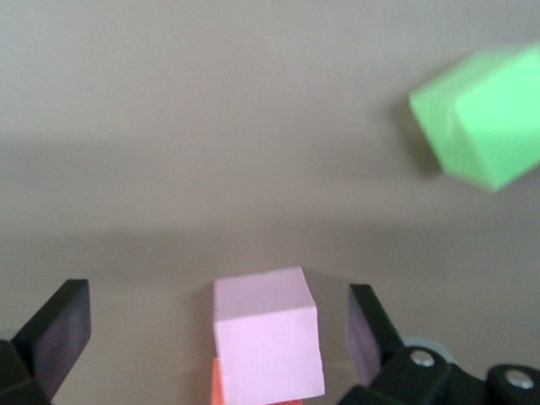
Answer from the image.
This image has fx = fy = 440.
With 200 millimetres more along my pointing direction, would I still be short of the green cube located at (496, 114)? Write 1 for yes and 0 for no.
0
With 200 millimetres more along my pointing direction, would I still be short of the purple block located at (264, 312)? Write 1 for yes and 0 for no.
0
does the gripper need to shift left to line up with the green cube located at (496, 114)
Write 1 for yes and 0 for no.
0
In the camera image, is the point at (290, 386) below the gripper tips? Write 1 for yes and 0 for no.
1.
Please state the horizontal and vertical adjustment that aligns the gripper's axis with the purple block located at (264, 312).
0.8 inches to the right; 2.0 inches down.
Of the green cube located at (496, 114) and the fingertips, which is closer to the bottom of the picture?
The fingertips.
